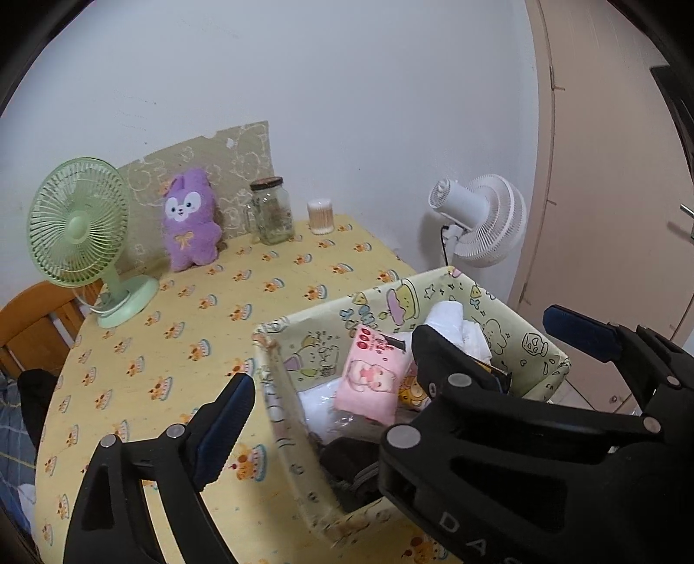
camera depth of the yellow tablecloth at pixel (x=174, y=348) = 0.324 m
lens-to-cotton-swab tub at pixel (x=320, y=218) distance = 0.572 m
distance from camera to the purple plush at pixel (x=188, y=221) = 0.472 m
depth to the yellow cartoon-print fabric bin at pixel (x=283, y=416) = 0.138 m
